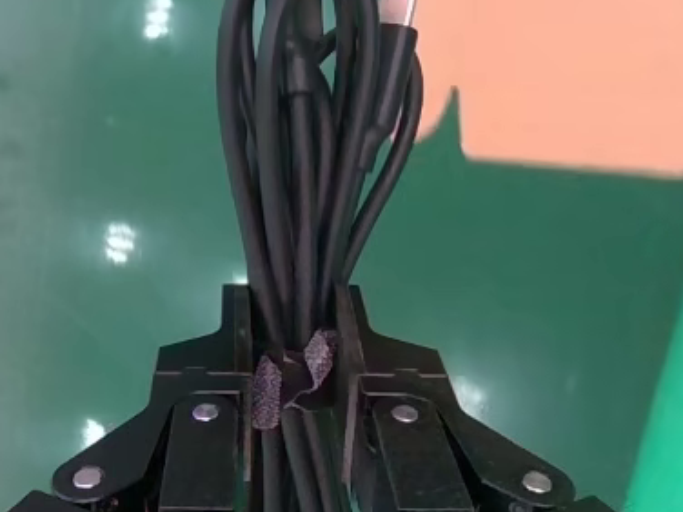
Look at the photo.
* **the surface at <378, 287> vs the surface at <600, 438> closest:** The surface at <600, 438>.
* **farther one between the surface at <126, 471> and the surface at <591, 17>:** The surface at <591, 17>.
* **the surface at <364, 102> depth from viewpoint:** 15.2 cm.
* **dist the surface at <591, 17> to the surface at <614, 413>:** 22.3 cm.
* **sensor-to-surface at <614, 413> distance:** 47.1 cm.
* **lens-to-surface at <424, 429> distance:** 11.8 cm.
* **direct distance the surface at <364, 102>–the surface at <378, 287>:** 45.6 cm.
